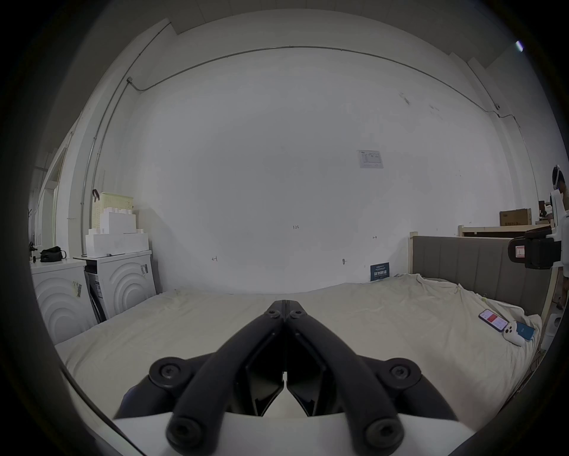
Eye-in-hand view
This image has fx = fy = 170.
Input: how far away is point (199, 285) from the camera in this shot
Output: Roughly 1.218 m.
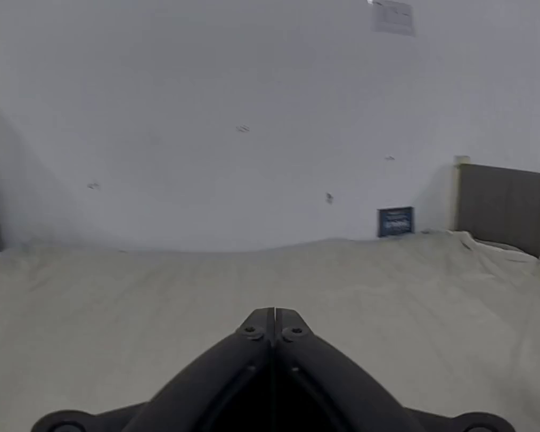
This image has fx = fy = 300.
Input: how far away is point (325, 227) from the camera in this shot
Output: Roughly 1.236 m.
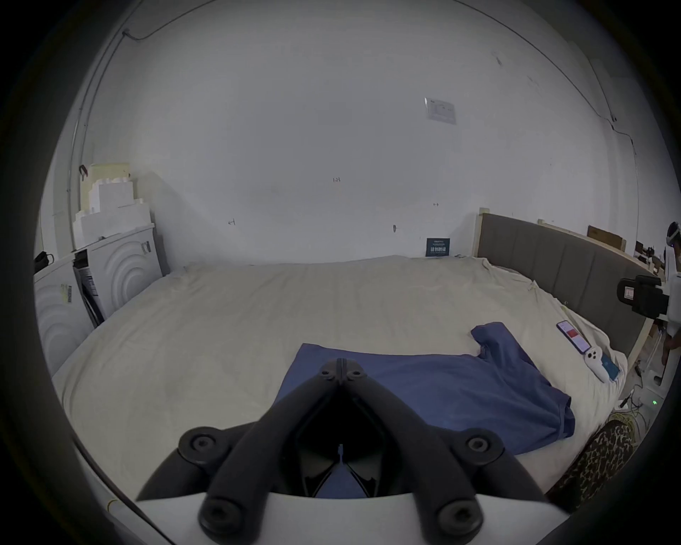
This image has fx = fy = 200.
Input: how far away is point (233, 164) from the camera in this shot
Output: Roughly 0.963 m.
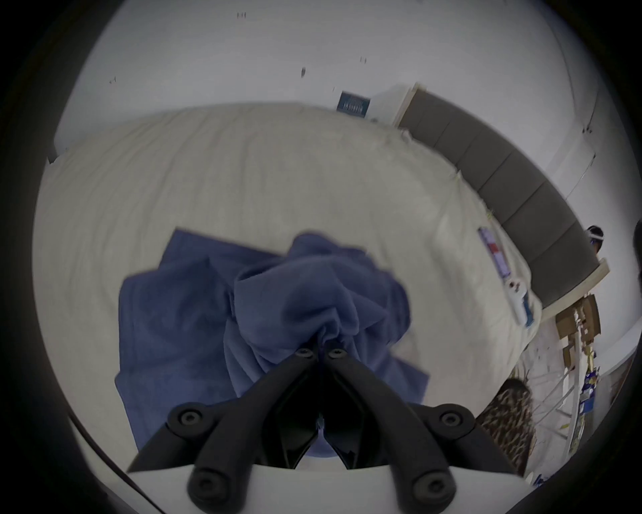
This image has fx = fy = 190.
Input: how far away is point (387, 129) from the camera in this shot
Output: Roughly 0.735 m.
